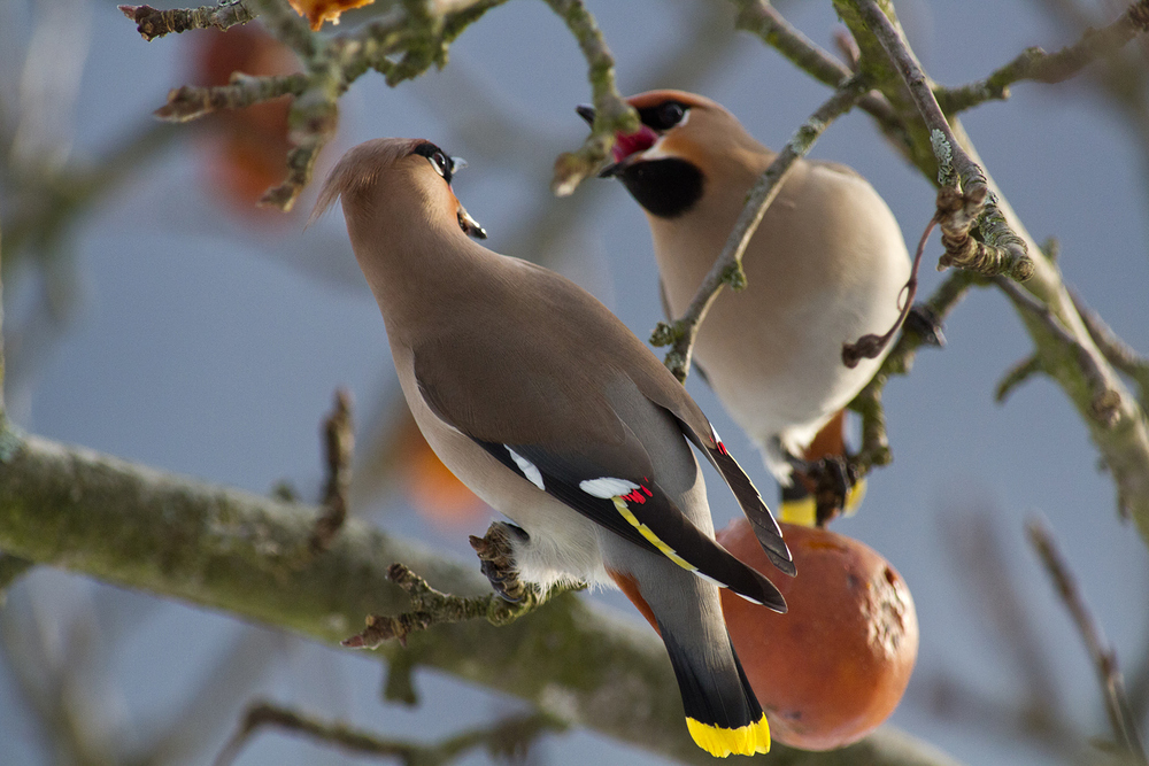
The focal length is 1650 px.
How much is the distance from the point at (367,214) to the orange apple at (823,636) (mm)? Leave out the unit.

148

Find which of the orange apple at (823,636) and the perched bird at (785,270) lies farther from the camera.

perched bird

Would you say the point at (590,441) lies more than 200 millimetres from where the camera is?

yep

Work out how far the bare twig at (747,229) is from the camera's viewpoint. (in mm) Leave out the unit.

364

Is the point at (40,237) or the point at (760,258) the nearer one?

point at (760,258)

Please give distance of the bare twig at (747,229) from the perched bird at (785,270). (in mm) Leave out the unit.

128

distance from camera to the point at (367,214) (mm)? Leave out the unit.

370

